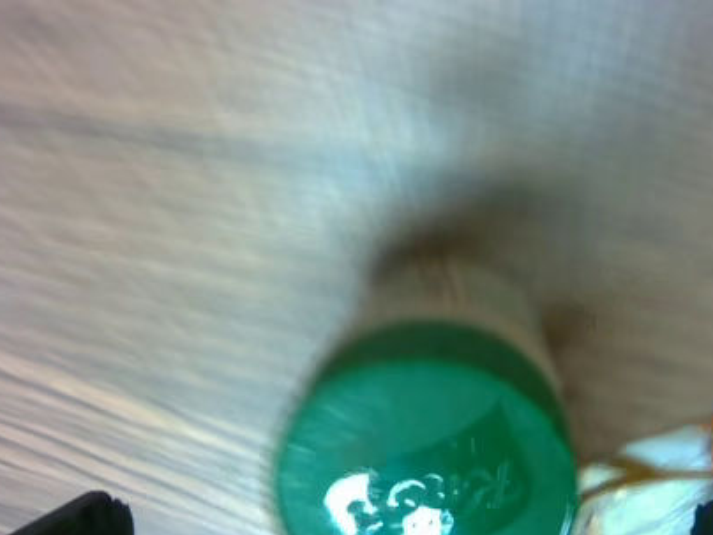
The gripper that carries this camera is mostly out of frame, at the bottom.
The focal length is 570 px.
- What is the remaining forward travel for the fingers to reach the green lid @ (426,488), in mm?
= 21
